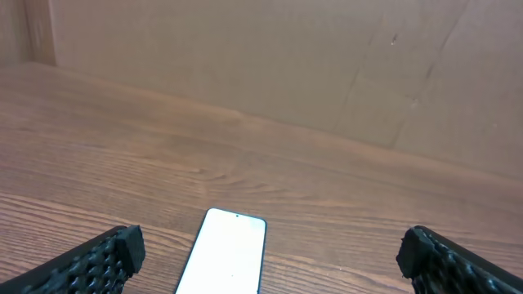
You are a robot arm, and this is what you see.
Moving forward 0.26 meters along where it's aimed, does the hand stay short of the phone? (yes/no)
No.

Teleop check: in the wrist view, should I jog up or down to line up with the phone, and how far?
0.151 meters down.

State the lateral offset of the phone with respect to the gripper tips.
0.038 meters left.

